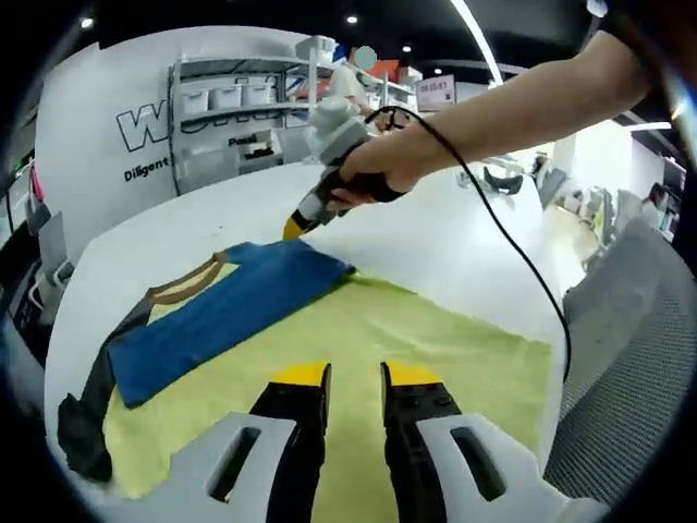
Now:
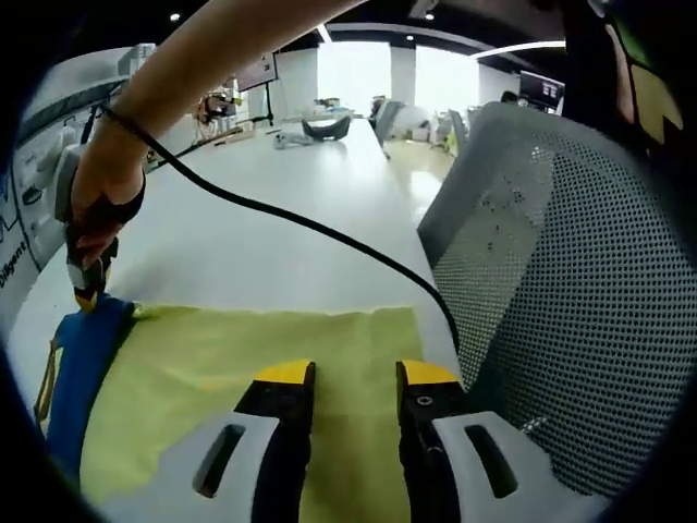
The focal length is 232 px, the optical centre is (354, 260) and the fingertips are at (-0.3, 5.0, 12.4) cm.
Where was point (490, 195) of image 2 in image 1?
[614, 294]
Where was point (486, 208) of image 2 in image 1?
[608, 303]
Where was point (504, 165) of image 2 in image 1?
[631, 276]
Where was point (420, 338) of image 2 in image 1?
[549, 371]
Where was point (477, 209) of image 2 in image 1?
[600, 304]
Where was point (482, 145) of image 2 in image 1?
[621, 251]
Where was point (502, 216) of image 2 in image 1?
[615, 313]
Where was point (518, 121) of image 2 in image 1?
[652, 245]
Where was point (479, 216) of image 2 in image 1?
[600, 310]
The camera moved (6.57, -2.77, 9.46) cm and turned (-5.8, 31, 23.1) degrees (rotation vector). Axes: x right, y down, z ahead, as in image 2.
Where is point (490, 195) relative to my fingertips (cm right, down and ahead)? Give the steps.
Same point in image 1: (614, 294)
Lens distortion: too large to triangulate
Depth ≈ 18.2 cm
Right of the camera ≈ 12.7 cm
Down from the camera ≈ -6.1 cm
Offset = (right, down, depth) − fingertips = (12.7, -6.1, 18.2) − (-0.3, 5.0, 12.4) = (13.0, -11.1, 5.8) cm
Between the fingers? no
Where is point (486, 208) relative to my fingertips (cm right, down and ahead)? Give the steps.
Same point in image 1: (608, 303)
Lens distortion: too large to triangulate
Depth ≈ 18.6 cm
Right of the camera ≈ 12.3 cm
Down from the camera ≈ -4.9 cm
Offset = (right, down, depth) − fingertips = (12.3, -4.9, 18.6) − (-0.3, 5.0, 12.4) = (12.6, -9.9, 6.2) cm
Between the fingers? no
